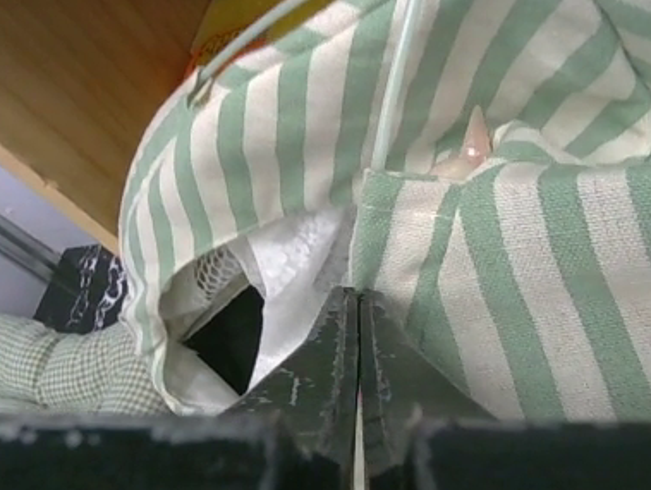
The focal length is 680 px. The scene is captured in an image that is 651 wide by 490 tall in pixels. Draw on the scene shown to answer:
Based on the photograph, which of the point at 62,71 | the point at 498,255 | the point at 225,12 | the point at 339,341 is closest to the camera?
the point at 339,341

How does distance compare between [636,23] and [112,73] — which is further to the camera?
[112,73]

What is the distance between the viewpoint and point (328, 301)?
13.7cm

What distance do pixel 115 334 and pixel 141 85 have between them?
333 millimetres

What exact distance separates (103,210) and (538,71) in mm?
244

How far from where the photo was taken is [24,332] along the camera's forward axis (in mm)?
718

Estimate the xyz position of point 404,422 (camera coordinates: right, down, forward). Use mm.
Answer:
(9, 21, 79)

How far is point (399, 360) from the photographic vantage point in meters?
0.10

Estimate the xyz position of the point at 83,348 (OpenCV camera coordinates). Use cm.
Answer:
(-23.0, 9.8, 66.0)

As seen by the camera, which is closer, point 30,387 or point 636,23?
point 636,23

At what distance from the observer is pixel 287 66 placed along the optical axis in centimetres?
16.5

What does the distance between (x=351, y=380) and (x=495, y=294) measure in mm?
50

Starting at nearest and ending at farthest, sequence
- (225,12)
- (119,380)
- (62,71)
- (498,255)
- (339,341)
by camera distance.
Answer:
(339,341), (498,255), (62,71), (225,12), (119,380)

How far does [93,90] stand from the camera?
33.8cm

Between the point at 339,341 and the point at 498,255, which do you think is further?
the point at 498,255

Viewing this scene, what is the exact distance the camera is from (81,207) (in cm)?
32.6

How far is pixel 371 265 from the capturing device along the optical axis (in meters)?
0.14

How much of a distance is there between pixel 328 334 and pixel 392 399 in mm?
30

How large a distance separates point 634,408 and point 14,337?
0.70 metres

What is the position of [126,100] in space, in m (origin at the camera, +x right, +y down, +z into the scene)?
(-0.104, -0.076, 0.356)

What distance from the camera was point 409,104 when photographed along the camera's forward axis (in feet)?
0.52

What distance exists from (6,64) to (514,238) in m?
0.25

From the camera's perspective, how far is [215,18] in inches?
16.16
